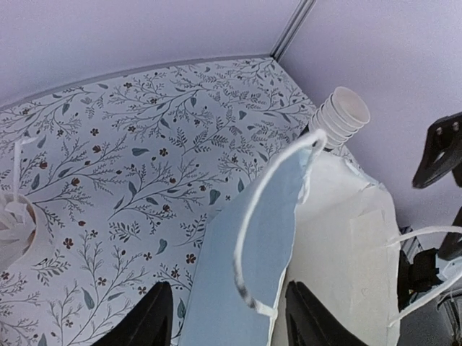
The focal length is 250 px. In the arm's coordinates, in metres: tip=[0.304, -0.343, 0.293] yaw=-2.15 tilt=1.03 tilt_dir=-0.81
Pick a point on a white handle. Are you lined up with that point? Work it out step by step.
White handle: at (262, 309)
Where the gripper would land if it went straight down: (161, 297)
Error right in the image ≈ 0.029 m
Error up in the image ≈ -0.007 m
Image right, in the arm's axes = (cos(yaw), sin(yaw)) = (cos(-2.15), sin(-2.15)) = (-0.547, -0.837)
Image up, in the arm's axes = (-sin(yaw), cos(yaw)) = (0.837, -0.547)
Move = error right * image right + error up * image up = 0.029 * (-0.547, -0.837) + (-0.007) * (0.837, -0.547) = (-0.022, -0.020) m
Target = tip + move = (0.304, -0.343) + (-0.022, -0.020) = (0.282, -0.363) m
Length of the move = sqrt((-0.022)^2 + (-0.020)^2) = 0.030 m
Lined up (within 0.02 m)? 0.030 >= 0.02, so no
